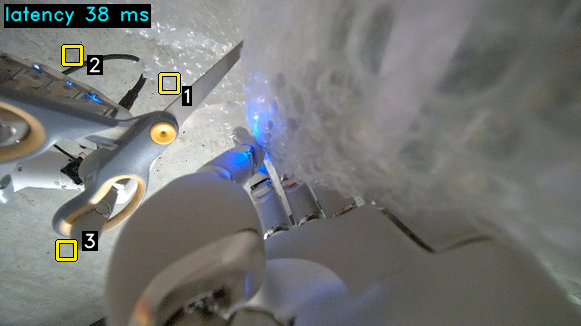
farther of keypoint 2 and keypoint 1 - Keypoint 1.
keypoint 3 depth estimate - 0.810 metres.
